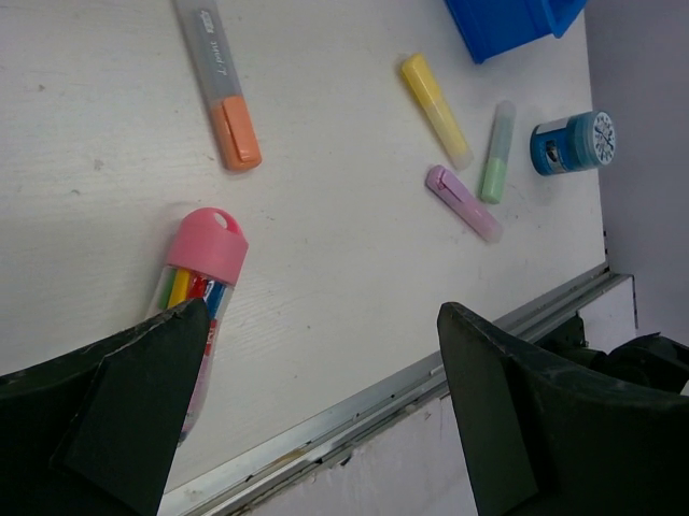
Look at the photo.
**How far from the camera would you say the blue-lidded jar is? Answer in cm. A rough figure will do.**
46 cm.

**How wide is the blue-lidded jar from the gripper's point of view? Answer in cm. A rough figure will do.**
6 cm.

**what is distance of the white label at (553,126) to the camera
Answer in cm. A rough figure will do.**
49 cm.

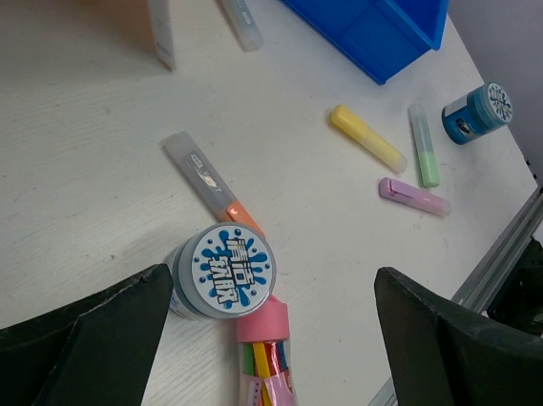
**How far from the camera would you say the blue-lidded jar at (481,111) is? Answer in cm. A rough figure will do.**
50 cm.

**what is distance of the white label at (454,107) to the camera
Answer in cm. A rough figure will do.**
54 cm.

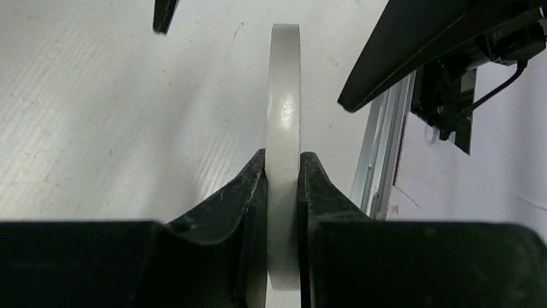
**How far from the camera would you say the white tape roll is? Answer in cm. A rough figure will do.**
12 cm.

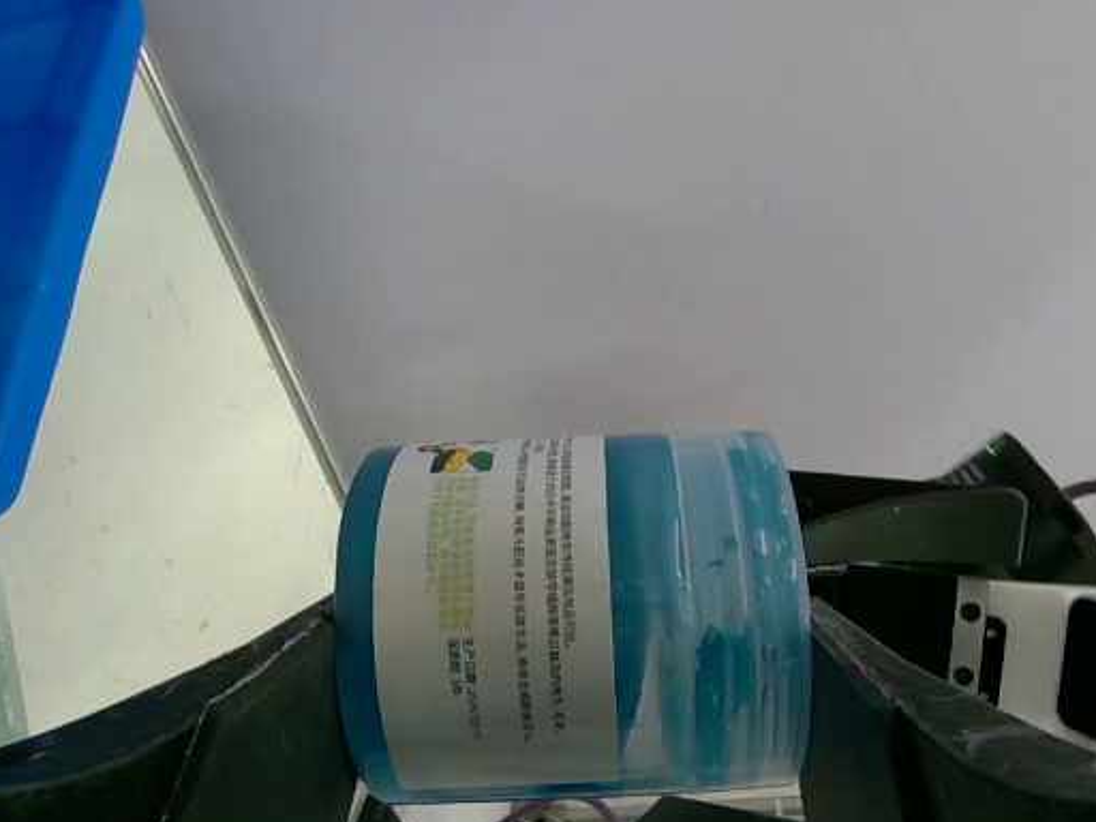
**How far from the camera would you say the blue tray is? Answer in cm. A rough figure will do.**
26 cm.

